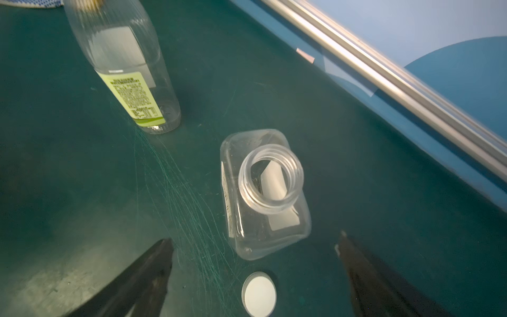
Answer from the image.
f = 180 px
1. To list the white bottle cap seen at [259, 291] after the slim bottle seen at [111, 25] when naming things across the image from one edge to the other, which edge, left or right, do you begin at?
left
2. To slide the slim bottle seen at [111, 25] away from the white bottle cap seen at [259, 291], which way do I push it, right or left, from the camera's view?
left
